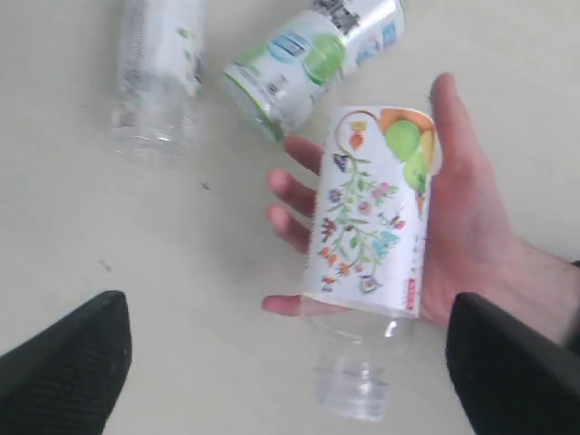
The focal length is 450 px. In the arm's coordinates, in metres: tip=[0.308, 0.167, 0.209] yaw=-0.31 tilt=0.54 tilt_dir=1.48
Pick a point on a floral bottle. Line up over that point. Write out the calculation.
Floral bottle: pixel (367, 218)
Where the gripper would land: (308, 300)
Gap right in the image ≈ 0.027 m
Gap up in the image ≈ 0.038 m
Image right, in the arm's axes = (cos(yaw), sin(yaw)) = (cos(-0.31), sin(-0.31)) = (0.952, -0.305)
Image up, in the arm's axes = (-sin(yaw), cos(yaw)) = (0.305, 0.952)
Move = gap right * image right + gap up * image up = 0.027 * (0.952, -0.305) + 0.038 * (0.305, 0.952) = (0.037, 0.028) m
New position = tip + move = (0.308, 0.167) + (0.037, 0.028) = (0.345, 0.195) m
Length of the move = sqrt(0.037^2 + 0.028^2) = 0.046 m
Lined up already (within 0.02 m)? 0.046 >= 0.02, so no
